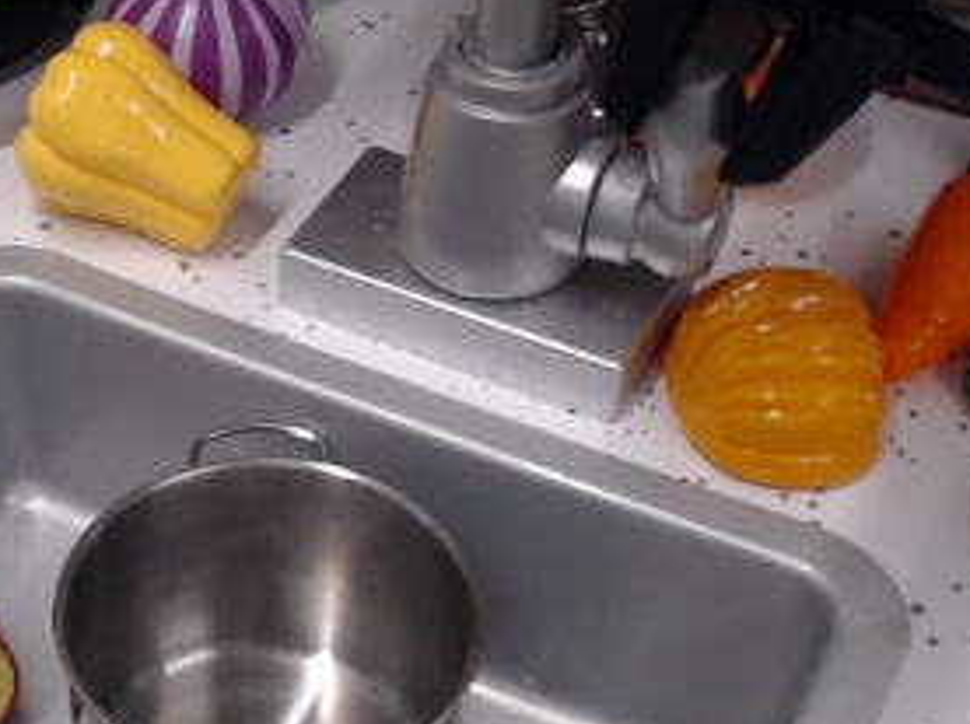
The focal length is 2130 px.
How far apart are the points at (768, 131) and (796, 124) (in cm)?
0.9
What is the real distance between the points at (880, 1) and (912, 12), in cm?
0.6
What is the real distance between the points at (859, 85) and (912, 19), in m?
0.016
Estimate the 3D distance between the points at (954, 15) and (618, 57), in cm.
6.4
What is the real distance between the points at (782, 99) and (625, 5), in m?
0.041
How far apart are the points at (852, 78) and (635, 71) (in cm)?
4.3
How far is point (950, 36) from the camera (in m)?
0.409
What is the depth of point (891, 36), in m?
0.402
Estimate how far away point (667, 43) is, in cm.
42.2
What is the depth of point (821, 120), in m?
0.422
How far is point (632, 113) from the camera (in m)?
0.440
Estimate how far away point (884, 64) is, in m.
0.406
